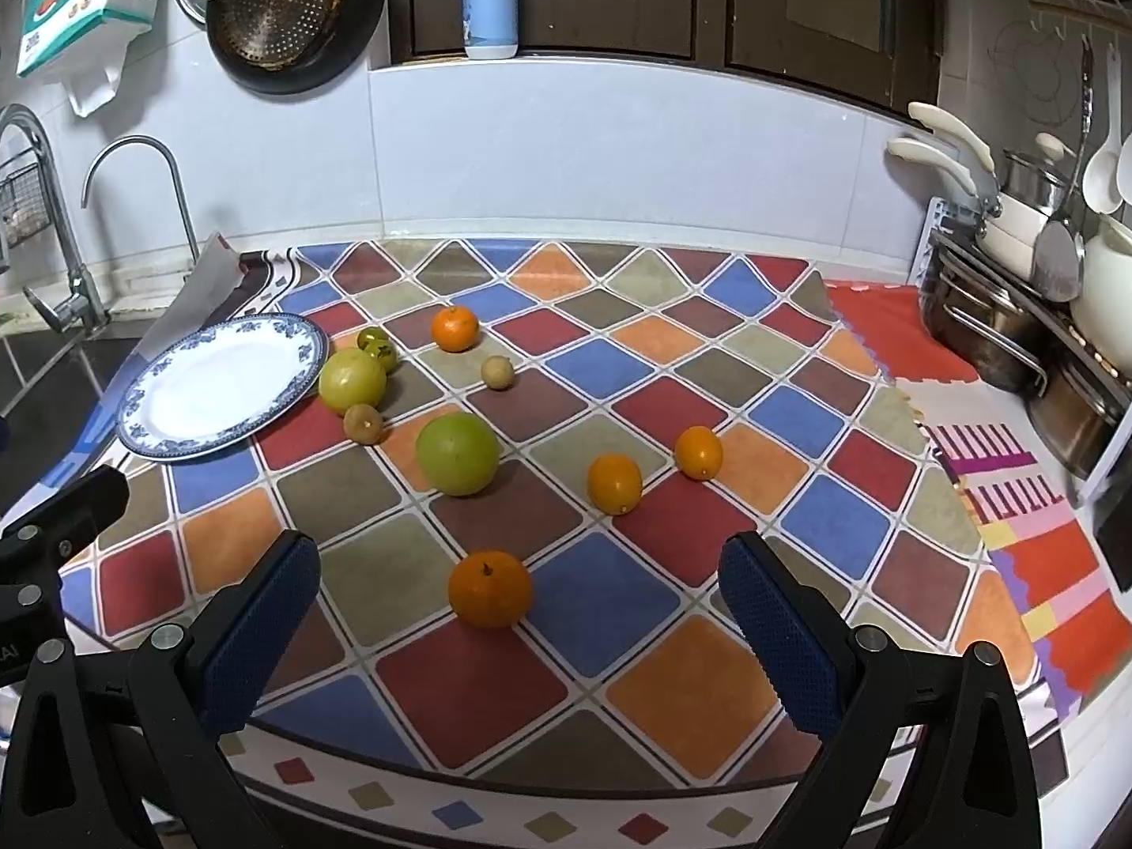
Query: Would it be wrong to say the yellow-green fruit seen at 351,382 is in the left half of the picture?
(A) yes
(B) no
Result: (B)
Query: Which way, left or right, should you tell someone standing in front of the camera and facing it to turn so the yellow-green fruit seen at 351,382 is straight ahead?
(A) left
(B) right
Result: (B)
